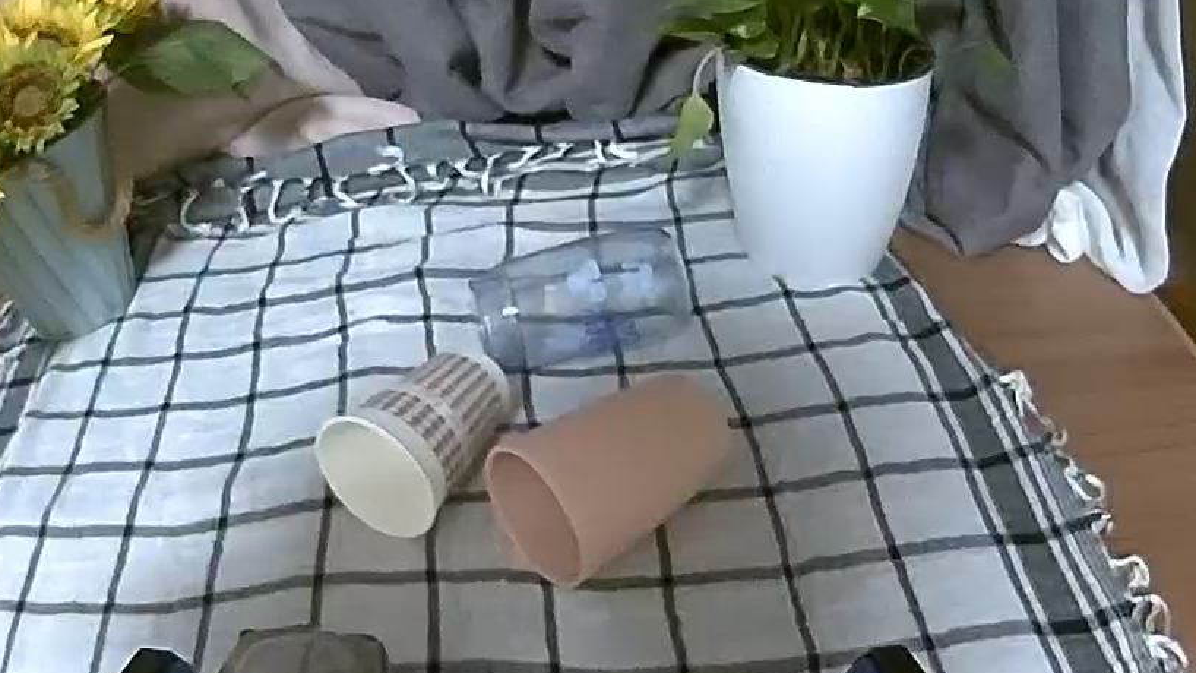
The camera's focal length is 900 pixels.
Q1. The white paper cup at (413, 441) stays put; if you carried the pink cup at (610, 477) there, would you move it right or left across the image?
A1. Left.

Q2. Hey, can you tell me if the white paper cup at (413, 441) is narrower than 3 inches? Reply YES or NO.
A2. YES.

